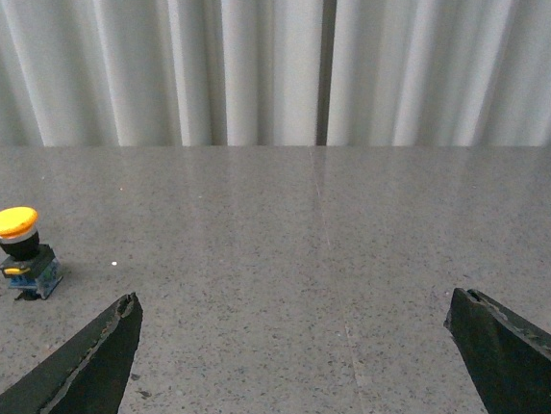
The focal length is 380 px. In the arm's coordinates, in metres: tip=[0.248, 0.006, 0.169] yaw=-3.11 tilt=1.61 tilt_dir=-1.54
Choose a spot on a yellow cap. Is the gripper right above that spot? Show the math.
Yellow cap: at (10, 222)
Spot straight below the gripper: below the image
Gap right in the image ≈ -0.202 m
Gap up in the image ≈ 0.183 m
Image right, in the arm's axes = (cos(yaw), sin(yaw)) = (cos(-3.11), sin(-3.11)) = (-1.000, -0.032)
Image up, in the arm's axes = (-sin(yaw), cos(yaw)) = (0.032, -1.000)
Move = gap right × image right + gap up × image up = -0.202 × (-1.000, -0.032) + 0.183 × (0.032, -1.000) = (0.208, -0.177) m
New position = tip + move = (0.248, 0.006) + (0.208, -0.177) = (0.456, -0.171) m
Length of the move = √(0.208² + (-0.177)²) = 0.273 m
Lined up (within 0.02 m)? 0.273 ≥ 0.02, so no
